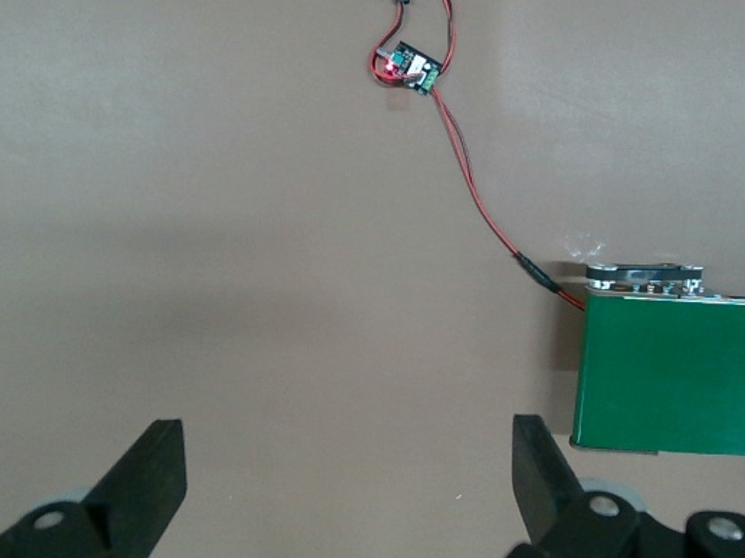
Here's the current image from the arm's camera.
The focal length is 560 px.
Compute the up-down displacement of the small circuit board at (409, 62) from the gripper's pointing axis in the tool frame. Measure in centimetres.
18.2 up
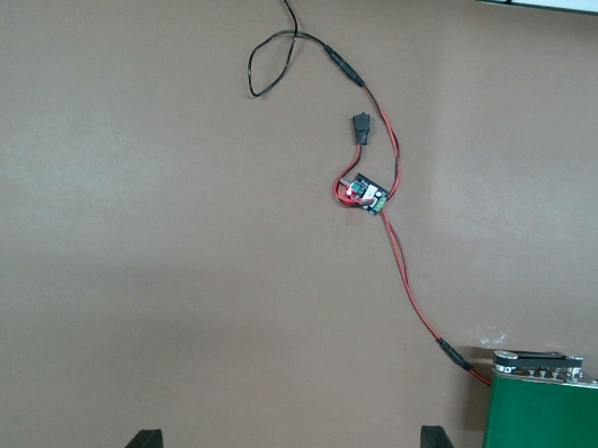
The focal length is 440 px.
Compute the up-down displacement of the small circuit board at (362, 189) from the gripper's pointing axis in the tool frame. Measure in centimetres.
13.4 up
